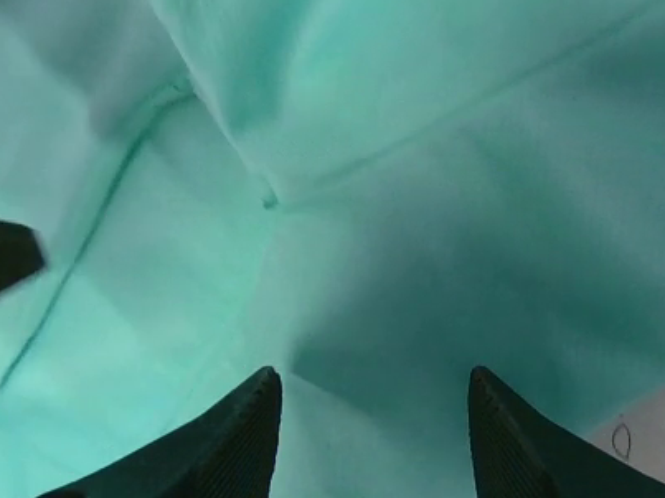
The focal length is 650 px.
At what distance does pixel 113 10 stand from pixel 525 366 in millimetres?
147

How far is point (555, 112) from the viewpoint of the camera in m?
0.119

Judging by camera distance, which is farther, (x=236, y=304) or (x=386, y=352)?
(x=236, y=304)

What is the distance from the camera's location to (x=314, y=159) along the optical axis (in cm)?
14.4

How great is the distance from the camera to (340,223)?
14.7 centimetres

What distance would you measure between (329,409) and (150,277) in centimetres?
7.8

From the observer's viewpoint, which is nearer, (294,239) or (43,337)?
(294,239)

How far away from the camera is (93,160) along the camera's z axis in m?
0.211

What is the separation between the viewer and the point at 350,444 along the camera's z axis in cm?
16.2

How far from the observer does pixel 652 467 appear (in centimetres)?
13.5

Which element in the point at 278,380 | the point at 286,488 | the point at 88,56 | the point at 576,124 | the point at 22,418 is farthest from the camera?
the point at 22,418

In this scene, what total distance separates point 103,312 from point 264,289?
0.277 feet

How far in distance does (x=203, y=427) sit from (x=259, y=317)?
64 mm

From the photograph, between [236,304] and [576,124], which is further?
[236,304]

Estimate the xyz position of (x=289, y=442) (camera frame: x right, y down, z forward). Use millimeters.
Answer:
(-11, 51, 169)

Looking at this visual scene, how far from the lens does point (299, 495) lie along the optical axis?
174mm

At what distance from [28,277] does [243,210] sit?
6.1 centimetres

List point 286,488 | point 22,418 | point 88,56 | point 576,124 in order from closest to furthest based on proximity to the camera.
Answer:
point 576,124 → point 286,488 → point 88,56 → point 22,418

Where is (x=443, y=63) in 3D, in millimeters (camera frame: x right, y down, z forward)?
(21, -35, 126)

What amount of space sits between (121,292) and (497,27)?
0.148 meters

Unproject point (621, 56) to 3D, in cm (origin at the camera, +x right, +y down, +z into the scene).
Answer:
(5.1, -3.4, 11.4)

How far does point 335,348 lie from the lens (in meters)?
0.155

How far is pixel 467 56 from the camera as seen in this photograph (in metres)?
0.124
